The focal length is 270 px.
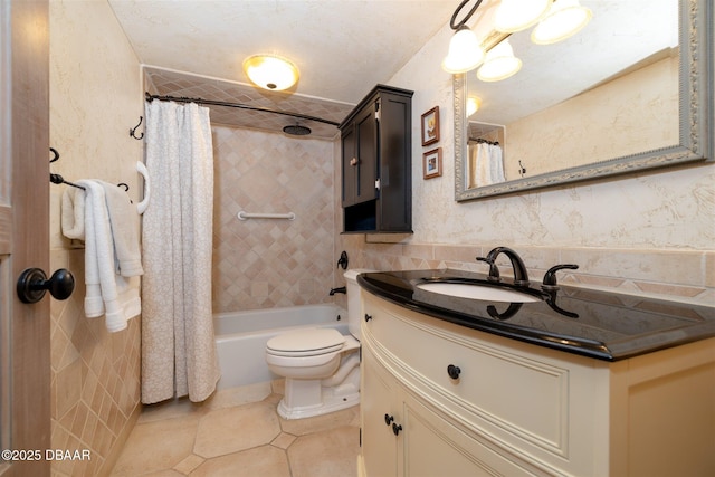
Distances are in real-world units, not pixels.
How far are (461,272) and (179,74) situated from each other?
207 cm

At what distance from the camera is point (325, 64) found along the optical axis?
1.68 meters

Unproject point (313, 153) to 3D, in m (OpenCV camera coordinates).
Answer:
(-0.45, -0.87, 2.83)

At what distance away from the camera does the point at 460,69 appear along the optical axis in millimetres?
1112

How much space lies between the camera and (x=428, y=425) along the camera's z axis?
680mm

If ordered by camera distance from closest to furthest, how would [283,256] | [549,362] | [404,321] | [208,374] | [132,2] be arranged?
[549,362]
[404,321]
[132,2]
[208,374]
[283,256]

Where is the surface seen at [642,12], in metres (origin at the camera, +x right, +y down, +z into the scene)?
(0.77, -0.61, 0.74)

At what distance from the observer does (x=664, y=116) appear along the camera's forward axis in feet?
2.29

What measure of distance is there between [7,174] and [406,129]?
5.13 feet

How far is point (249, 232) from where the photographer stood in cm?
260

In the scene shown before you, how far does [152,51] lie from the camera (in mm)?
1566

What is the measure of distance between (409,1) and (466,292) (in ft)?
4.28

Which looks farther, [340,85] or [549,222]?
[340,85]

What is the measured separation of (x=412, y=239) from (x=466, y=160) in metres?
0.56

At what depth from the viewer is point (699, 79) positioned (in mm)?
641

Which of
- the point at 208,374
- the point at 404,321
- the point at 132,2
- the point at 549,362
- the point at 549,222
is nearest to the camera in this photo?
the point at 549,362

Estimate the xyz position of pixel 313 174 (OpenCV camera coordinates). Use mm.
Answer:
(-454, -655, 2826)

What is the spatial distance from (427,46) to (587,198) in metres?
1.18

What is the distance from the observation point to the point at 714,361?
52 centimetres

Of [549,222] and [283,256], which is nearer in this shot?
[549,222]

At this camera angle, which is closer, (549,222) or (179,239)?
(549,222)

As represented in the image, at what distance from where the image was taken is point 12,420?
43cm

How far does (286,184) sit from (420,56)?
166 cm
